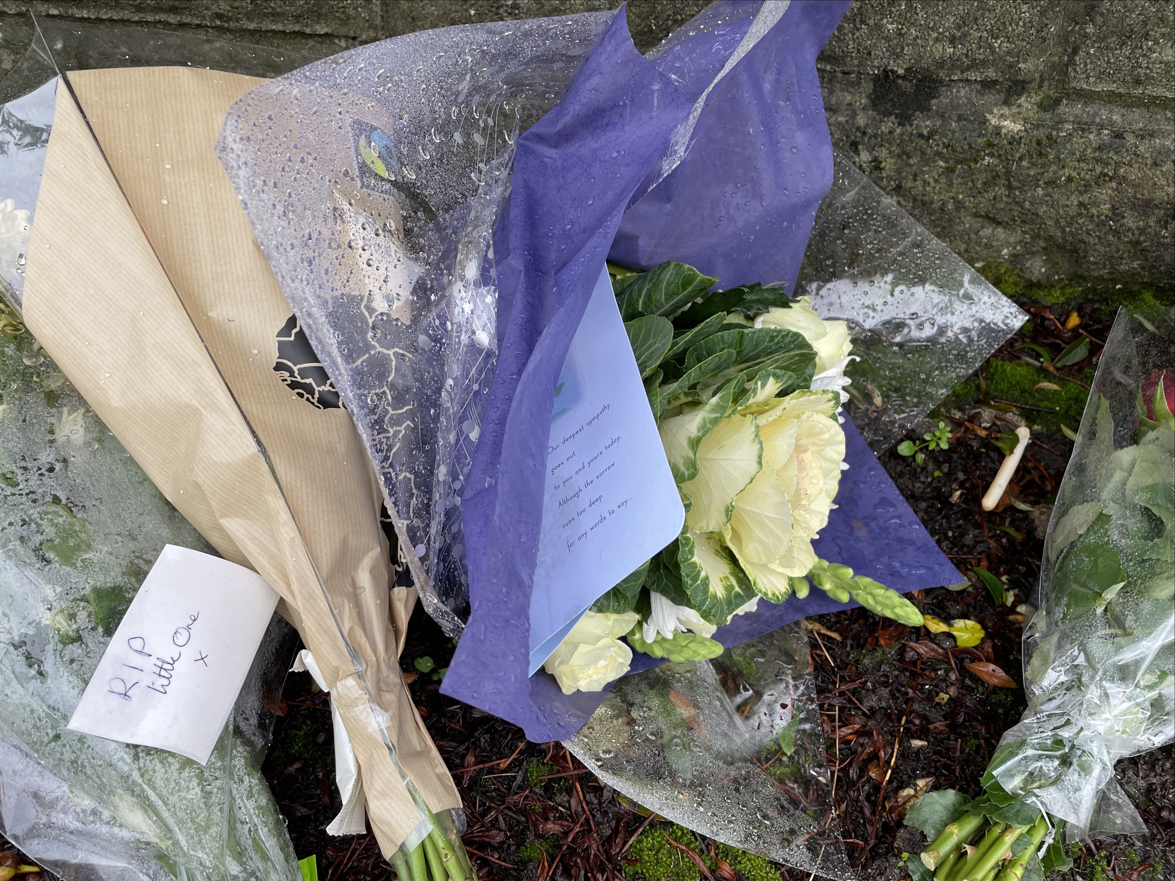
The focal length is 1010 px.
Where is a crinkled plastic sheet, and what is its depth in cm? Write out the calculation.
Pixel: (403, 242)
Edge pixels: (408, 35), (431, 613)
Size in the image = √((431 − 408)² + (613 − 35)²) = 578 px
True size ≈ 28.4 cm
Depth = focal length × true size / size in the image = 1010 × 28.4 / 578 = 49.6 cm
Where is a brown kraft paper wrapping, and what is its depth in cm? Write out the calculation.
Pixel: (194, 403)
Edge pixels: (71, 74), (417, 820)
Size in the image = √((417 − 71)² + (820 − 74)²) = 822 px
True size ≈ 39.2 cm
Depth = focal length × true size / size in the image = 1010 × 39.2 / 822 = 48.2 cm
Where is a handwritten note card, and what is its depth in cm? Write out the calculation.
Pixel: (597, 477)
Edge pixels: (534, 671), (604, 273)
Size in the image = √((604 − 534)² + (671 − 273)²) = 404 px
True size ≈ 18.7 cm
Depth = focal length × true size / size in the image = 1010 × 18.7 / 404 = 46.8 cm
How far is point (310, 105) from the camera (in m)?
0.448
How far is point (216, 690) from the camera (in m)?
0.509
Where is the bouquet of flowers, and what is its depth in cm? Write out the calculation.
Pixel: (727, 470)
Edge pixels: (692, 657), (763, 287)
Size in the image = √((763 − 692)² + (657 − 287)²) = 377 px
True size ≈ 19.3 cm
Depth = focal length × true size / size in the image = 1010 × 19.3 / 377 = 51.7 cm
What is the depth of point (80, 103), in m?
0.462
